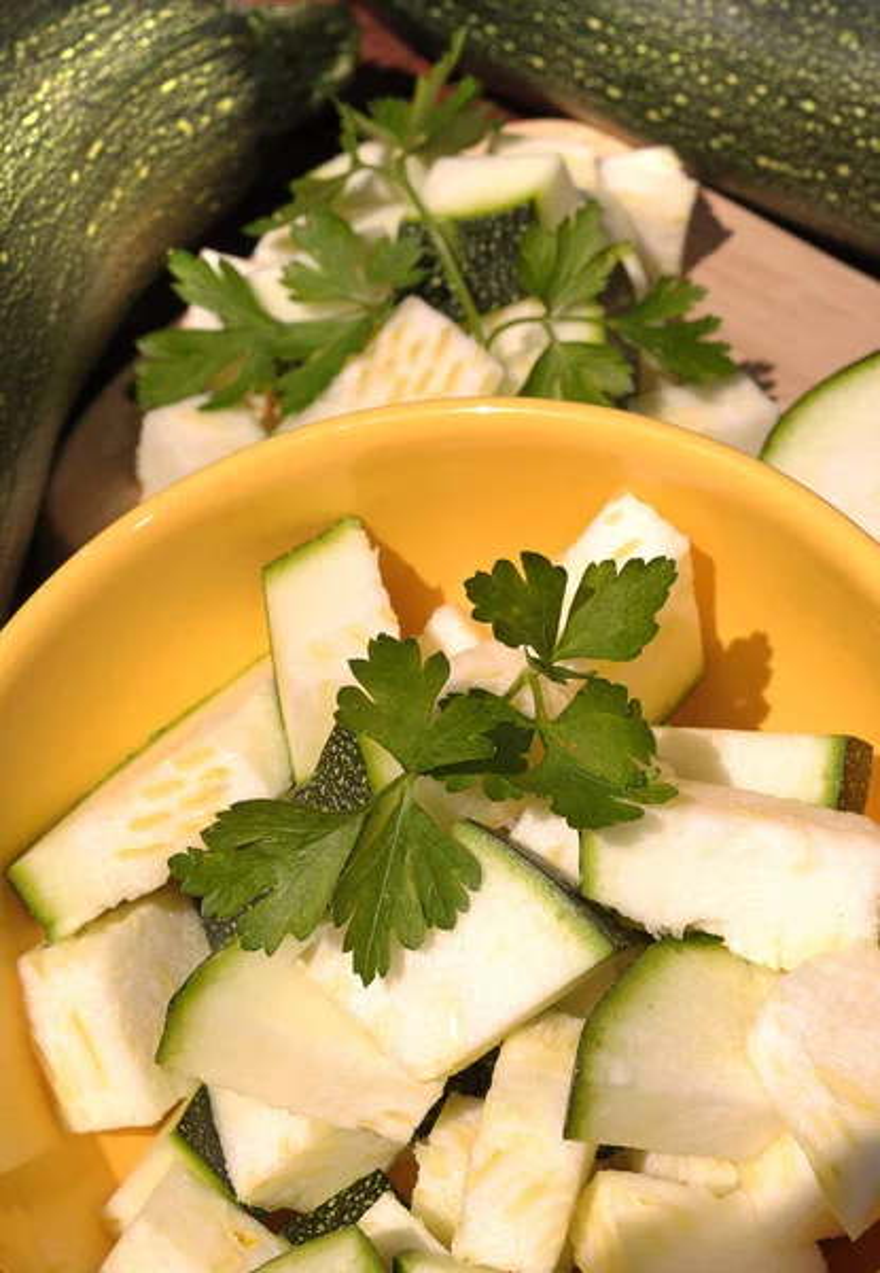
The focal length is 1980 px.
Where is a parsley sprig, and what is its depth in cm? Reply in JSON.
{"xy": [397, 272], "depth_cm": 35.7}
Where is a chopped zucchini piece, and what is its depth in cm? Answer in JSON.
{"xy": [473, 964], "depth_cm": 26.6}
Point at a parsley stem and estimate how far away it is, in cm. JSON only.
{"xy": [442, 249], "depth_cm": 36.2}
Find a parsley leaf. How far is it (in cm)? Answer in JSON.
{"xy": [272, 338], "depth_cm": 36.4}
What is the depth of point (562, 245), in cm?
35.2
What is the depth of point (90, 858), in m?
0.288
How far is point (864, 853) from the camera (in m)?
0.260
